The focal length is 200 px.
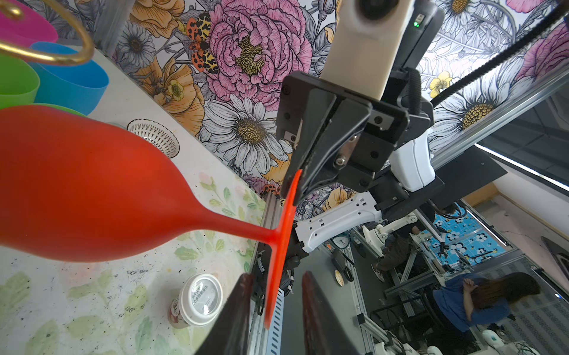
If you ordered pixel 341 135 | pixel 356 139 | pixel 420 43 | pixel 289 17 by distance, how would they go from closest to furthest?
pixel 341 135, pixel 356 139, pixel 420 43, pixel 289 17

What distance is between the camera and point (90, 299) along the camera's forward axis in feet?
0.94

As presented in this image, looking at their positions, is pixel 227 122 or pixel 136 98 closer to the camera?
pixel 136 98

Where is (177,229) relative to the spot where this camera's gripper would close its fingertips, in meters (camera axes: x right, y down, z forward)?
(-0.054, -0.021, 0.017)

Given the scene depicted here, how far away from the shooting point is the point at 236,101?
0.69 meters

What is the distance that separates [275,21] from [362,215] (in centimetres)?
55.5

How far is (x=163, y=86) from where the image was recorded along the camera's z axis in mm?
700

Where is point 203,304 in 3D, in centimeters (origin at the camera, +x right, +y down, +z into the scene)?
(-12.0, 20.3, 32.6)

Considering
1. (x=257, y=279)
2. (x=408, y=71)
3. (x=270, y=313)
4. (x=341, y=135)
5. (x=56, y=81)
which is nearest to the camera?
(x=270, y=313)

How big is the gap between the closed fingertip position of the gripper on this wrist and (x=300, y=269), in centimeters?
63.4

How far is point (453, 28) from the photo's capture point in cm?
54.4

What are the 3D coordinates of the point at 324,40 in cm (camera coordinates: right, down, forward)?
(14.0, -36.1, 59.1)

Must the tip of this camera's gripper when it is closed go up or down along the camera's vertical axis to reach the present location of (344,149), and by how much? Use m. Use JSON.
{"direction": "up", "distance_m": 0.067}

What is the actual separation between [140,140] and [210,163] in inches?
22.56

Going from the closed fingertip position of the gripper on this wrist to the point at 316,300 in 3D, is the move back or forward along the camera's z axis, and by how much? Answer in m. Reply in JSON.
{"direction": "back", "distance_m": 0.020}

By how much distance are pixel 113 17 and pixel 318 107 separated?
0.81 metres

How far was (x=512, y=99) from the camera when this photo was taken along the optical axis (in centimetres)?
59.4

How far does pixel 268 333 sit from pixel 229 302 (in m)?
0.48

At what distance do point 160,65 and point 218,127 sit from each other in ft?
0.86

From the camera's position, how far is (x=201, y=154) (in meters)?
0.66

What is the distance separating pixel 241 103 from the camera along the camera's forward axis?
2.285 feet

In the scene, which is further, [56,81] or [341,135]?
[56,81]

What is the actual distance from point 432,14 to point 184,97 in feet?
2.36

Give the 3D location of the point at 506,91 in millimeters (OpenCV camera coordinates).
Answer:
(681, -220, 594)

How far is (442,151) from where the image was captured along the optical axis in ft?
2.25

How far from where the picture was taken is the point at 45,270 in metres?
0.27
